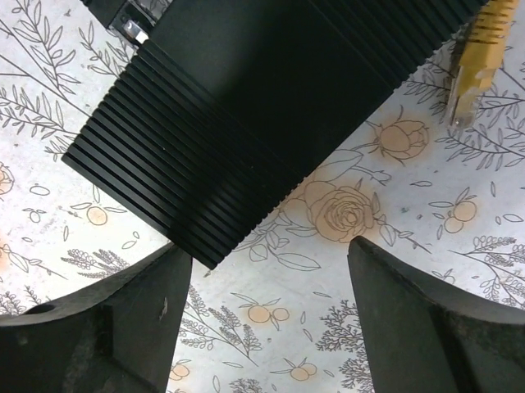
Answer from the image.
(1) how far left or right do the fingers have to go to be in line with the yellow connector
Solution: 2.8 in right
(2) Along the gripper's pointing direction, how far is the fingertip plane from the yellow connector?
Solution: approximately 1.3 in
